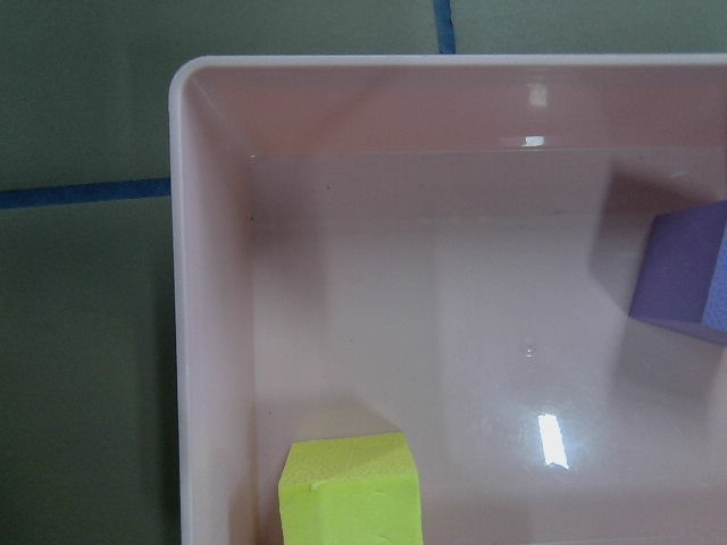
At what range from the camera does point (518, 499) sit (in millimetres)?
294

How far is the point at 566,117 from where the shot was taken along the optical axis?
25.4 cm

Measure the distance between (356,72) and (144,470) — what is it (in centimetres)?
23.3

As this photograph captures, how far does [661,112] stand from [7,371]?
361mm

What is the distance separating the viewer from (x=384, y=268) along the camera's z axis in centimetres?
29.3

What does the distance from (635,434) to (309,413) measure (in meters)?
0.18

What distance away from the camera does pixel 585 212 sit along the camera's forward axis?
0.30 m

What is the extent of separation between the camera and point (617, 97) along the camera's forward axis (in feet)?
0.76

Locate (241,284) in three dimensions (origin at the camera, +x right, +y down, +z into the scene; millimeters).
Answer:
(-62, 4, 266)

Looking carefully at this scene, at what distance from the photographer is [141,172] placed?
29.0 cm

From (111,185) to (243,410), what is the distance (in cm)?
14.3

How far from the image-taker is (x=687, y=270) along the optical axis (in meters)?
0.26

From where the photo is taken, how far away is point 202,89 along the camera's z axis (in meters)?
0.20

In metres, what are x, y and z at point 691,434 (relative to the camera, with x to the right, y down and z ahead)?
(0.186, 0.090, 0.299)

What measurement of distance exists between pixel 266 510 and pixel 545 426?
16.1cm

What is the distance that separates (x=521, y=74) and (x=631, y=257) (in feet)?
0.48

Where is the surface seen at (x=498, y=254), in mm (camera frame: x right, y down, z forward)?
(75, -12, 296)

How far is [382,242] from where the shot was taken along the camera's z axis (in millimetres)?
293
